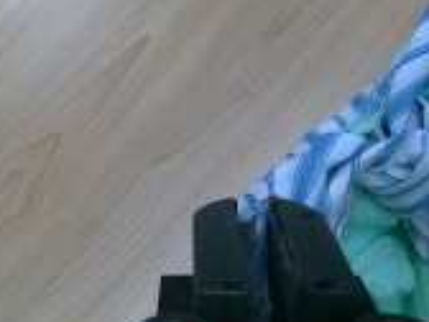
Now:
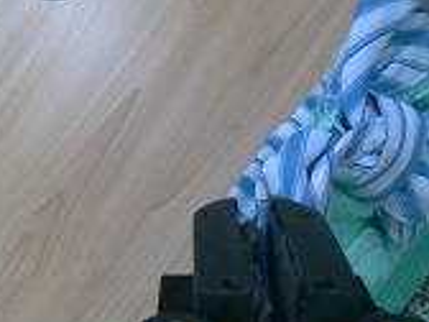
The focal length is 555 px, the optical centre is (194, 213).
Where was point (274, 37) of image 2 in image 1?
[291, 7]
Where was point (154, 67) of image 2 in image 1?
[166, 16]
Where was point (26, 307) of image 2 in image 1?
[13, 246]
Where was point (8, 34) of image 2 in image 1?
out of view
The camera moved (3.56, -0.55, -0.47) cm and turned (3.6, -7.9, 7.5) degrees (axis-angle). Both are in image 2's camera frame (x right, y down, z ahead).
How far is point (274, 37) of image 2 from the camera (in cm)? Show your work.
Same point in image 1: (291, 7)
Lens distortion: small
Corrected for the turn = (291, 7) rotated by (-3.6, 7.9, -7.5) degrees = (343, 24)
Parallax in x = 343 − 274 = 69 px
Pixels from centre = 343 − 194 = 149 px
Depth = (focal length × move right − pixels from centre × move ahead) / parallax = (555 × 3.56 − 149 × (-0.47)) / 69 = (1975.8 − (-70.03)) / 69 = 2045.83 / 69 = 29.6 cm
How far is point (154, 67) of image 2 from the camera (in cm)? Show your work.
Same point in image 1: (166, 16)
Lens distortion: small
Corrected for the turn = (166, 16) rotated by (-3.6, 7.9, -7.5) degrees = (220, 55)
Parallax in x = 220 − 154 = 66 px
Pixels from centre = 220 − 194 = 26 px
Depth = (focal length × move right − pixels from centre × move ahead) / parallax = (555 × 3.56 − 26 × (-0.47)) / 66 = (1975.8 − (-12.22)) / 66 = 1988.02 / 66 = 30.1 cm
